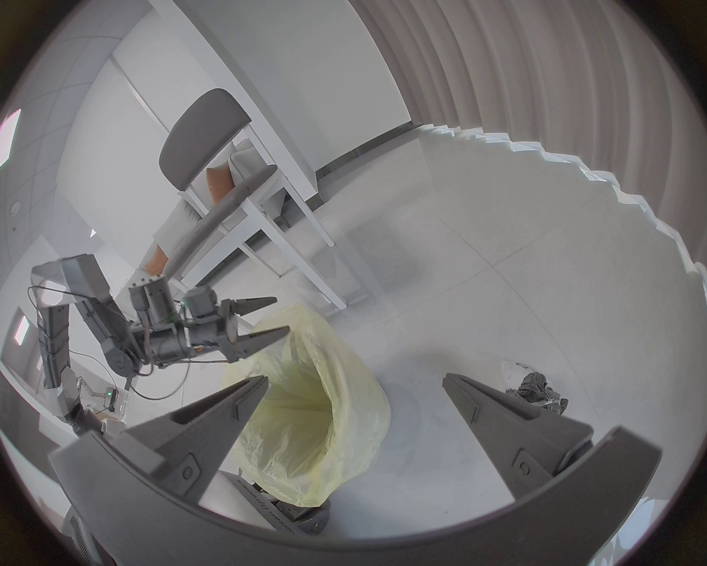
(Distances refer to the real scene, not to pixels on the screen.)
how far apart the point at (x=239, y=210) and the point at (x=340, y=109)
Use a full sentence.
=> Taking depth into account, the point at (x=239, y=210) and the point at (x=340, y=109) are 1736 millimetres apart.
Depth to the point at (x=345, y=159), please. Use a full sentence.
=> Looking through the camera, the point at (x=345, y=159) is about 1696 millimetres away.
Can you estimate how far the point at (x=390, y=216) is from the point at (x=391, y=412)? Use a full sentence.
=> The point at (x=391, y=412) and the point at (x=390, y=216) sit about 725 millimetres from each other.
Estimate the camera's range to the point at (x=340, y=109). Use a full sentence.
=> From the lens, the point at (x=340, y=109) is about 1358 millimetres away.
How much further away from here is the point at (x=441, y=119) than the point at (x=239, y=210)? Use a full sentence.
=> The difference in camera distance, the point at (x=441, y=119) minus the point at (x=239, y=210), is 795 millimetres.
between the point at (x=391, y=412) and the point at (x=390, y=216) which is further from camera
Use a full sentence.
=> Between the point at (x=390, y=216) and the point at (x=391, y=412), the one that lies farther from the camera is the point at (x=390, y=216).
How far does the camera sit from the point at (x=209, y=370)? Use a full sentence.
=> The point at (x=209, y=370) sits 785 millimetres from the camera.
